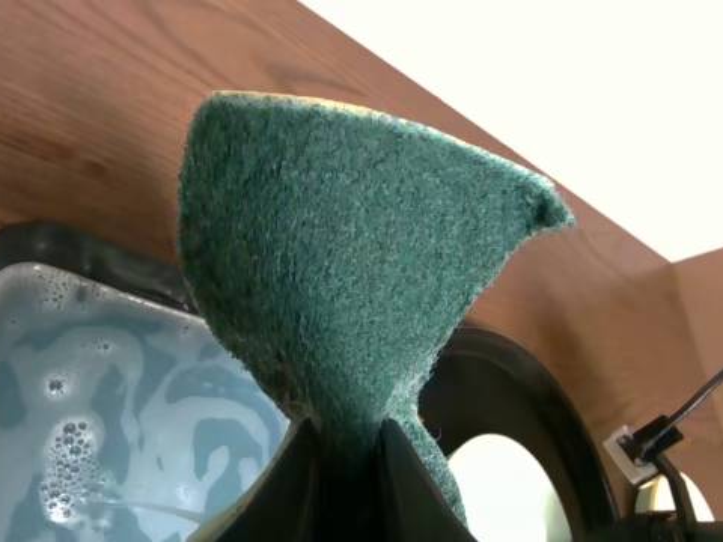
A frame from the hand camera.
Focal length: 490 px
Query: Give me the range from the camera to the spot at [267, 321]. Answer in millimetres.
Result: 90 mm
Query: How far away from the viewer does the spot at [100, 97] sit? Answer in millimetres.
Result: 280 mm
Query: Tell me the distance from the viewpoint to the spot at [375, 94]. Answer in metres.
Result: 0.473 m
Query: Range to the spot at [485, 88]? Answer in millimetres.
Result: 542 mm
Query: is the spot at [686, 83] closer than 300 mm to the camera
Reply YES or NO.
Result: NO
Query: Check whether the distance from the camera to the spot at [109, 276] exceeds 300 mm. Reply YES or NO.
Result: NO
